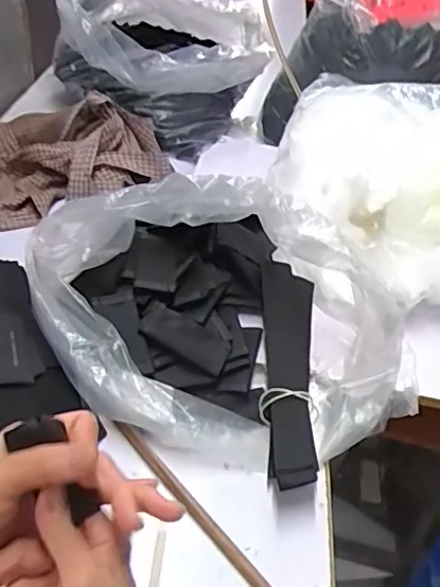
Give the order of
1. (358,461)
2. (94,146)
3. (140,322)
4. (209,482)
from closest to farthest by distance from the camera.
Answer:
(209,482)
(140,322)
(94,146)
(358,461)

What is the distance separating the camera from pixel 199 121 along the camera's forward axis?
1.102m

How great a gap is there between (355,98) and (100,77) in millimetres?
461

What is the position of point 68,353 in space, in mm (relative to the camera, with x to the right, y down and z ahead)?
(-159, 63, 622)

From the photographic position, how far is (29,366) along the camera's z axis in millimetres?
610

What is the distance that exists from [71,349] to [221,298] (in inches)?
7.94

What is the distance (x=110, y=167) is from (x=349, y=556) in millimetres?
883

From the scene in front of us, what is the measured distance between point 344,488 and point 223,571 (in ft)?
2.854

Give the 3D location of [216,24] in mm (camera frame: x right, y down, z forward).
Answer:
(-6, -534, 1220)

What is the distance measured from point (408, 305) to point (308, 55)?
0.554 meters

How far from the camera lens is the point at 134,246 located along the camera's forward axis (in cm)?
74.8

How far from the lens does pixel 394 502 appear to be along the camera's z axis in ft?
5.198

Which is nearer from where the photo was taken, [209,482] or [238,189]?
[209,482]

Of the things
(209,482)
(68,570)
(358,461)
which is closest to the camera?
(68,570)

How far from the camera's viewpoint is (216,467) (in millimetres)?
605

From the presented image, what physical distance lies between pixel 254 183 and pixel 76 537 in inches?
17.30

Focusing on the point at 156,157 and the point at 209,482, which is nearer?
the point at 209,482

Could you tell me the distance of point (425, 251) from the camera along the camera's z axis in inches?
31.10

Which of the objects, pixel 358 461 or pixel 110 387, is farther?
pixel 358 461

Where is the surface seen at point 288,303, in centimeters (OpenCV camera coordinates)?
(8.9, 1.3, 77.0)

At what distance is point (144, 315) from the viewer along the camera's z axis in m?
0.683

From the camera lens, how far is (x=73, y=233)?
2.255 feet

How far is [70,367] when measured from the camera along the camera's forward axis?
0.618 metres
